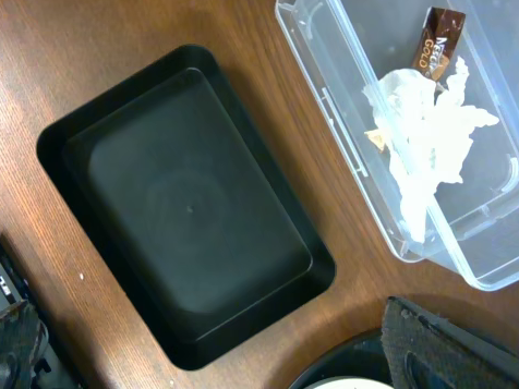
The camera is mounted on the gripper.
With respect to the brown wrapper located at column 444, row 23, does a rightward slide of the gripper in the camera image move it toward it or away from it? Toward it
In a left-right mirrored copy of this photo, which side shows the shallow black tray located at column 158, row 161, right or left? Right
Would turning the camera to the right make the brown wrapper drift toward the edge of the frame? No
Which way, left or right, should you tell someone standing in front of the camera and facing it to turn so the shallow black tray located at column 158, row 161 is straight ahead? Right
